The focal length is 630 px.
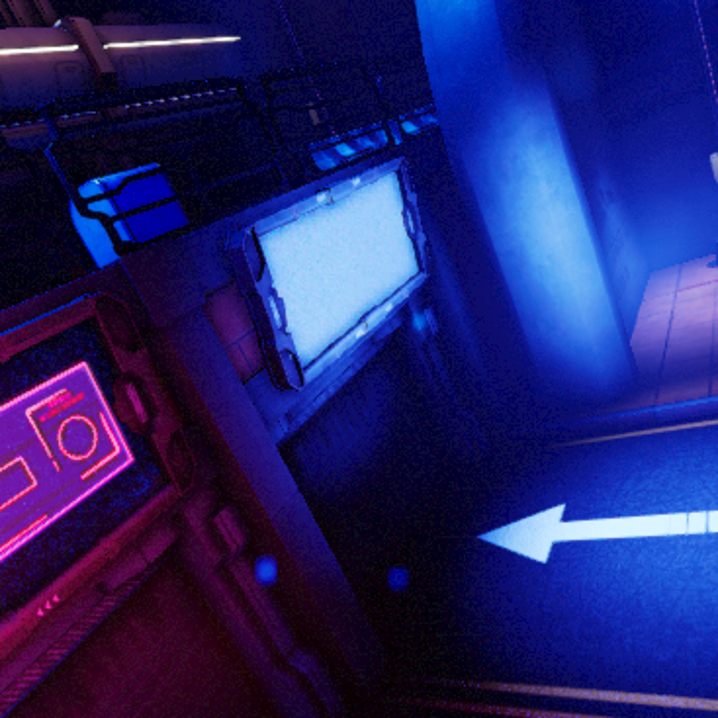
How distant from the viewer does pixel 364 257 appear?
7512mm

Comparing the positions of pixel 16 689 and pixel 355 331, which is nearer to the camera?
pixel 16 689

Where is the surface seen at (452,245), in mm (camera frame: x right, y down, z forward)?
(1564, -1821, 10758)

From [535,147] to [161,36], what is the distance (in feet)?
28.7

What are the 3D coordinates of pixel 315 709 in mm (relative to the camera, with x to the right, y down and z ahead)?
(-433, 3526, 5909)

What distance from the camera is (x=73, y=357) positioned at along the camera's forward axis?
13.4 ft

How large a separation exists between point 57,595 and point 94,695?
5.16ft

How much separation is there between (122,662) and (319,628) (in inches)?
72.3

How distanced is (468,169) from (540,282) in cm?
192

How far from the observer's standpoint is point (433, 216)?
9.67m

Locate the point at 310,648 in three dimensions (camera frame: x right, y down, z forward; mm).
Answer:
(-495, 2942, 6020)

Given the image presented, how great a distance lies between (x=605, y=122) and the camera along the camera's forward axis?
13.6 meters

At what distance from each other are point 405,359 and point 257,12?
10.00 metres

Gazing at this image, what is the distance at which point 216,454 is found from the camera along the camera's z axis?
17.8 feet

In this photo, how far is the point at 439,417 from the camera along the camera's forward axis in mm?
9924

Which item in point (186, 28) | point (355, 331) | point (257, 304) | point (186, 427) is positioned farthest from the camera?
point (186, 28)

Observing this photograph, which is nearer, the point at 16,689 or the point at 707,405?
the point at 16,689

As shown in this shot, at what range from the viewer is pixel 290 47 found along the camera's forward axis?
1520cm

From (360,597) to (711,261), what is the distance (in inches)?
426

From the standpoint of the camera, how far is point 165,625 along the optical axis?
5.36 metres

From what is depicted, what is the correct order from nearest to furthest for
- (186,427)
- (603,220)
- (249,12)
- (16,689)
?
(16,689) → (186,427) → (603,220) → (249,12)

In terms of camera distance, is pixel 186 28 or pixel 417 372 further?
pixel 186 28

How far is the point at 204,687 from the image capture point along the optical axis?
5505mm
